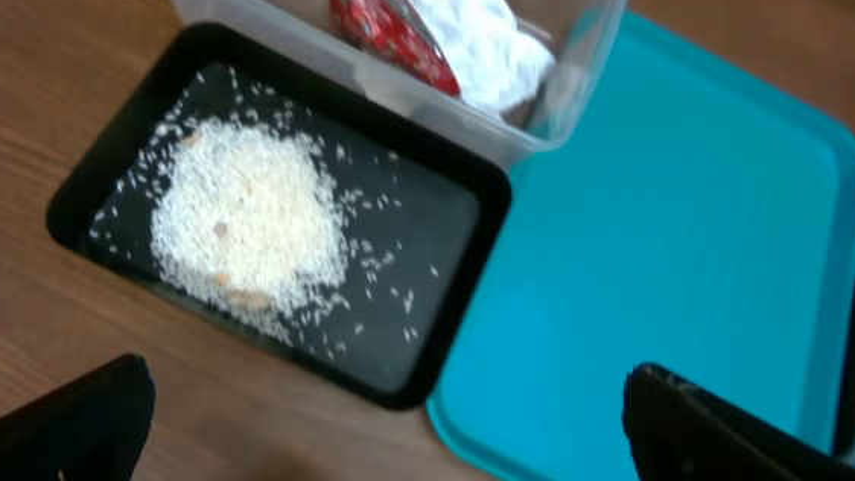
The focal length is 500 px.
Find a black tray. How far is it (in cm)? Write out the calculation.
Position in the image: (411, 166)
Edges: (113, 120), (468, 302)
Apparent size = √((468 - 113)² + (302 - 120)²) = 399 px
True size ≈ 28.6 cm
Depth = focal length × true size / apparent size = 500 × 28.6 / 399 = 35.8 cm
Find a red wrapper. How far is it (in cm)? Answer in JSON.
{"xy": [375, 14], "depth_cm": 38.1}
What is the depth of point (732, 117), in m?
0.463
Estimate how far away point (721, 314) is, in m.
0.403
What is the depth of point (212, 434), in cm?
32.2
